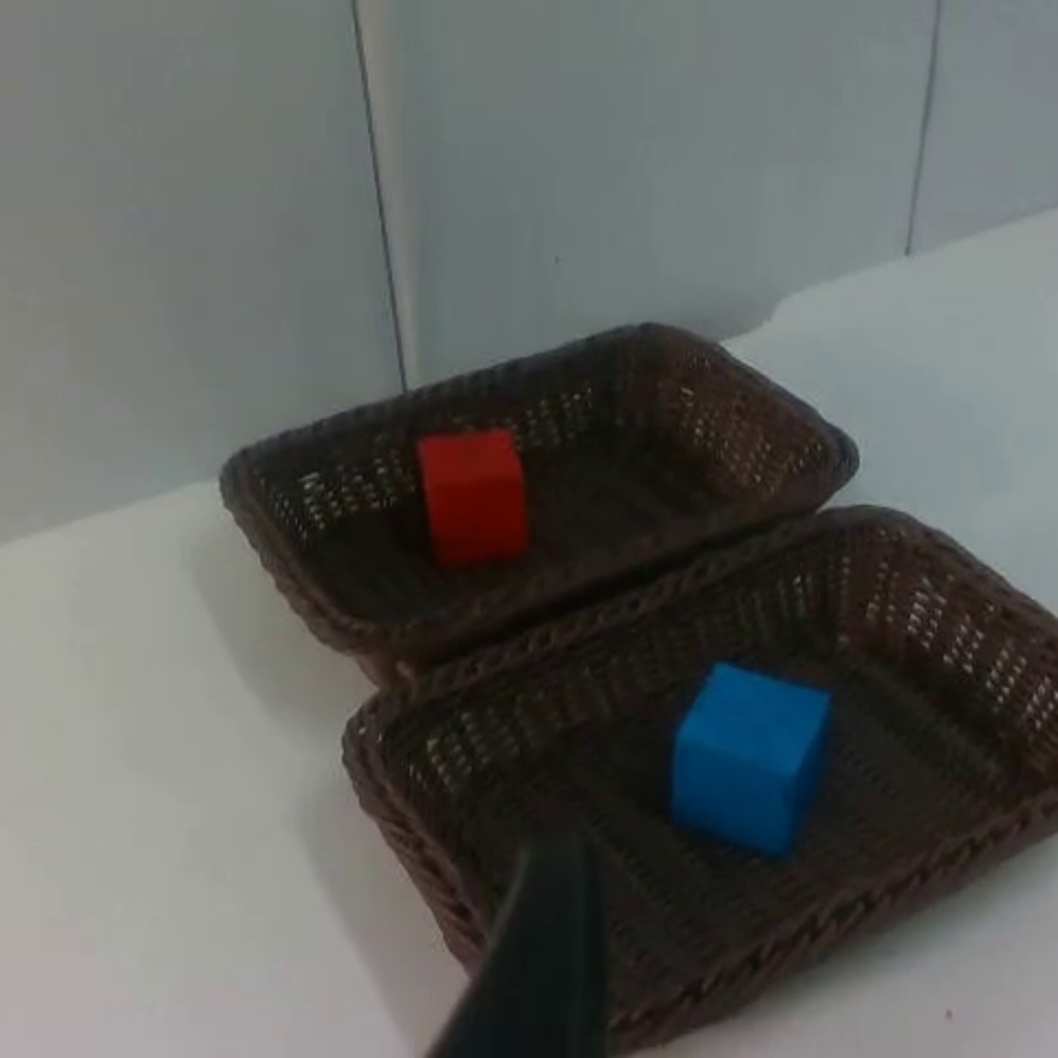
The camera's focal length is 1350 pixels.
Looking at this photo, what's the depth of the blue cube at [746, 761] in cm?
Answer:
52.2 cm or so.
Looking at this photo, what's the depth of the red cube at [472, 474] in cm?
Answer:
67.5 cm or so.
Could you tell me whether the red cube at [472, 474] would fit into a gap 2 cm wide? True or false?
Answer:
false
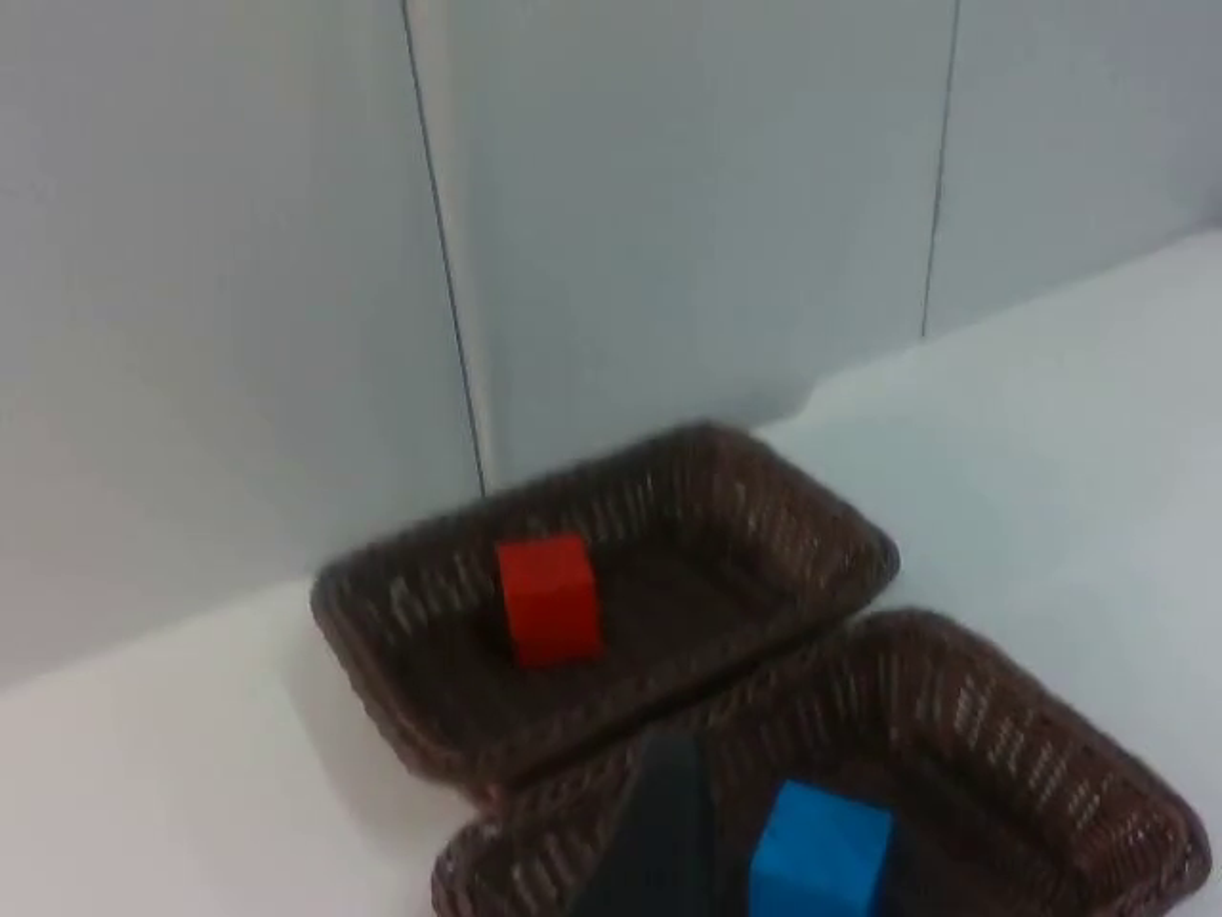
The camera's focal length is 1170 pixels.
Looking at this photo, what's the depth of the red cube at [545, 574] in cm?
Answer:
64.1 cm or so.
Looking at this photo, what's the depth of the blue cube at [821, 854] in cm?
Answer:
49.1 cm or so.
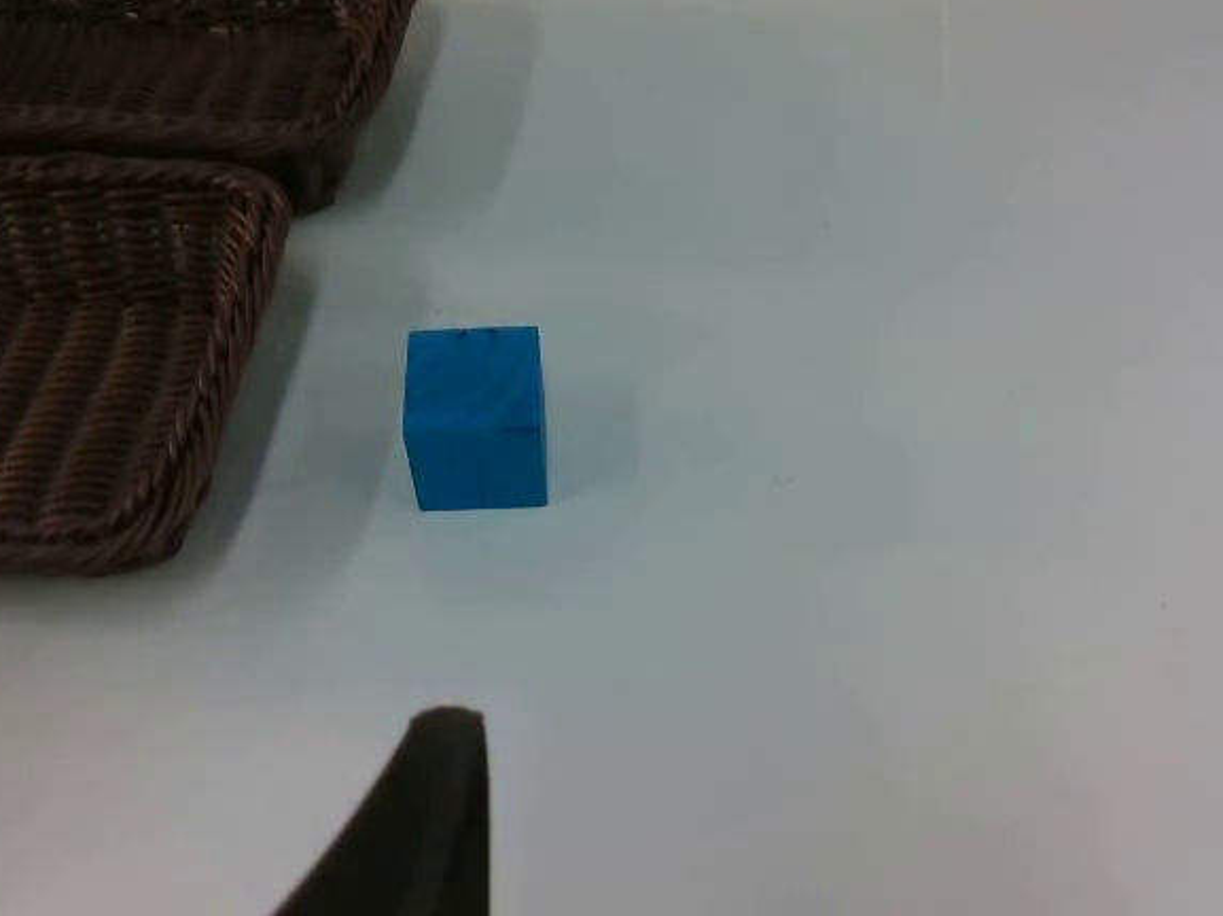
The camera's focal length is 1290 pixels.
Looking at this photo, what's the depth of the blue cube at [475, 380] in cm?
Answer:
46.3 cm or so.
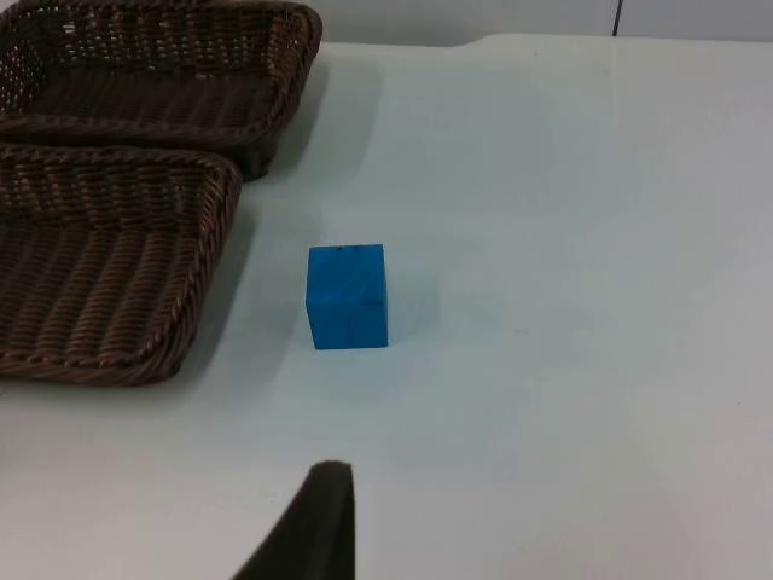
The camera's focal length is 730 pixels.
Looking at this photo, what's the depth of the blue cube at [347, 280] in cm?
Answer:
46.1 cm or so.
